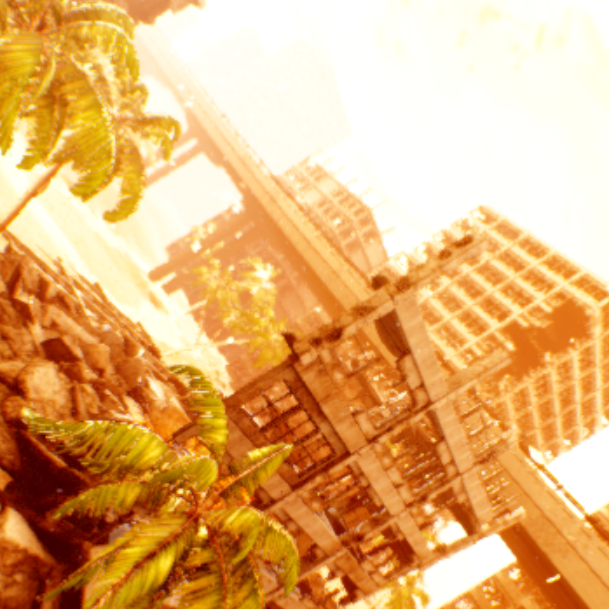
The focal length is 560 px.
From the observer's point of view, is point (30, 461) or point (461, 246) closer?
point (461, 246)

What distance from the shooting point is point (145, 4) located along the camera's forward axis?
3510cm

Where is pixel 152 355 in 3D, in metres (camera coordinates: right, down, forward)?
(-11.70, 4.25, 43.44)

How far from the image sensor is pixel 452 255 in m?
15.5

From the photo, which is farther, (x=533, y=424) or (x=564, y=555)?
(x=533, y=424)

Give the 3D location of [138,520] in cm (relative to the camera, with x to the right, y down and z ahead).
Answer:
(-598, 789, 1925)

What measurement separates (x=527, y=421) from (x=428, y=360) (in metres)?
59.7

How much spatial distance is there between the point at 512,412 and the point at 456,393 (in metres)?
50.8

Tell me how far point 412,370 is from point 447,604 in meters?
44.2

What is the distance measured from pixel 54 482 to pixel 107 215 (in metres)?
12.4

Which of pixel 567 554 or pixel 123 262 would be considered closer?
pixel 567 554

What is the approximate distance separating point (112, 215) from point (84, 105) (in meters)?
9.03

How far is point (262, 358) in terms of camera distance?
5617cm

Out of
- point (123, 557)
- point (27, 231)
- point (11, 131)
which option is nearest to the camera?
point (123, 557)

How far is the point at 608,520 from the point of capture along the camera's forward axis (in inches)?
1986

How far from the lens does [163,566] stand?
8590mm

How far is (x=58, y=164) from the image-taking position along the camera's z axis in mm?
26419

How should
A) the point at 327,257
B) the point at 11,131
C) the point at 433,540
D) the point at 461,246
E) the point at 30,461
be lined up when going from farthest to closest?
the point at 327,257, the point at 433,540, the point at 30,461, the point at 461,246, the point at 11,131

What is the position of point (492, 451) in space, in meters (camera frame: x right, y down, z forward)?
(7.59, 5.98, 21.56)

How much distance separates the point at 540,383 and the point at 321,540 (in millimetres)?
50849

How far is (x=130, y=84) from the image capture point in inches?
1064

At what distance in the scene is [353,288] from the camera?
54.0 meters

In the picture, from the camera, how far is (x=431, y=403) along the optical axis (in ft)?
60.1
